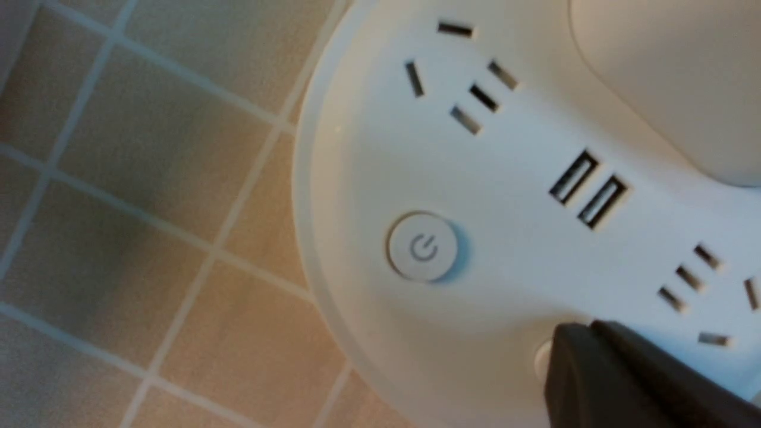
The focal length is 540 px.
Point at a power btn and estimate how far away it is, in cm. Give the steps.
Location: (423, 246)
Edge pixels: (406, 279), (438, 217)
Span in the image = √((438 - 406)² + (279 - 217)²) = 70 px
True span ≈ 1.5 cm
Depth = focal length × true span / span in the image = 540 × 1.5 / 70 = 11.6 cm
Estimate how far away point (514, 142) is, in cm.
11.6
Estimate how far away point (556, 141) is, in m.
0.117
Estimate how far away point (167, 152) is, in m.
0.142
